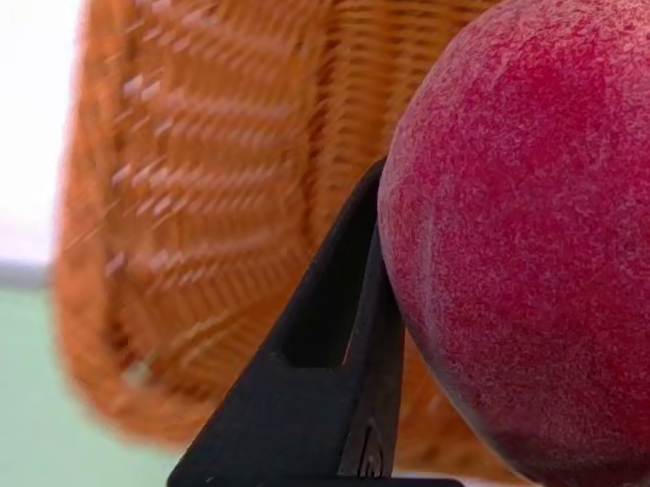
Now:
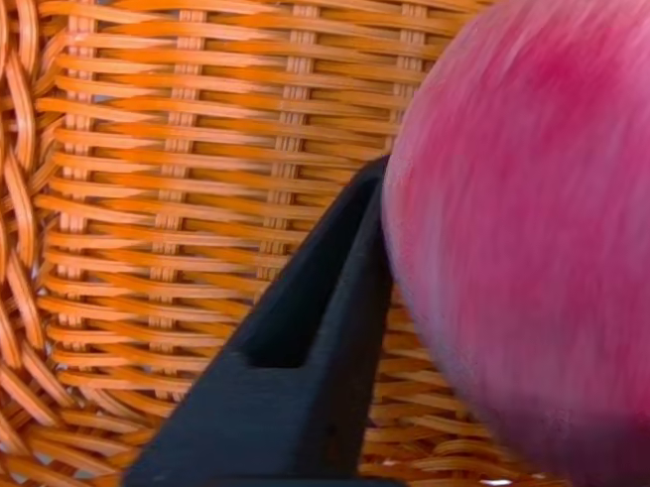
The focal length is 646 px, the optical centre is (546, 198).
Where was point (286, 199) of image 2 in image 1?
hidden
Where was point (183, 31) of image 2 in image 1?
[402, 51]
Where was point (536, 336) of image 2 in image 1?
moved
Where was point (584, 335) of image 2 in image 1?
moved
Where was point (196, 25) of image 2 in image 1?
[410, 48]
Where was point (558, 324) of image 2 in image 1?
moved
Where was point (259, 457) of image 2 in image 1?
on the gripper
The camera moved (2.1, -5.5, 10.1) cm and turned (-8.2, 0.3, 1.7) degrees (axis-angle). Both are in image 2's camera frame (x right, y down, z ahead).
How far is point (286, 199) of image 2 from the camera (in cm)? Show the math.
Same point in image 1: hidden, so can't triangulate
Depth ≈ 14.8 cm
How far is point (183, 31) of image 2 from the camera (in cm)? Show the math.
Same point in image 1: (402, 51)
Lens distortion: small
Corrected for the turn = (402, 51) rotated by (8.2, -0.3, -1.7) degrees = (386, -46)
Parallax in x = 386 − 183 = 203 px
Pixels from centre = 386 − 546 = -160 px
Depth = (focal length × move right − pixels from centre × move ahead) / parallax = (646 × 2.1 − (-160) × 10.1) / 203 = (1356.6 − (-1616)) / 203 = 2972.6 / 203 = 14.6 cm
